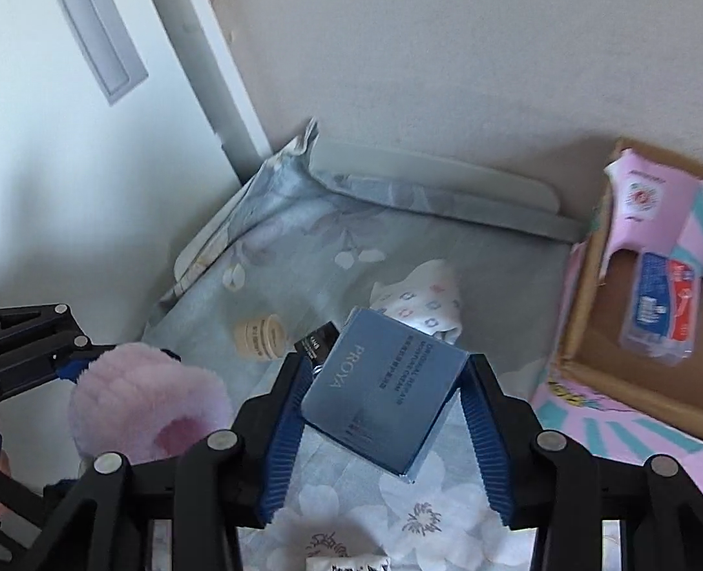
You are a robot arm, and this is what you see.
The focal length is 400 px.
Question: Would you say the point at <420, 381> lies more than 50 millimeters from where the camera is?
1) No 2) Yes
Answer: 2) Yes

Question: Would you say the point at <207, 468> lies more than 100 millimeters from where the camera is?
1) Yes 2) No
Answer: 2) No

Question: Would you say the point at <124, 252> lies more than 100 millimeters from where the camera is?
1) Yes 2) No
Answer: 1) Yes

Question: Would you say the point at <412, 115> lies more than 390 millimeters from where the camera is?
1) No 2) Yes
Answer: 1) No

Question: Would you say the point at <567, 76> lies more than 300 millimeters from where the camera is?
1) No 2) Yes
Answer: 1) No

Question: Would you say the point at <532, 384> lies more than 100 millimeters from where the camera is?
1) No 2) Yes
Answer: 2) Yes

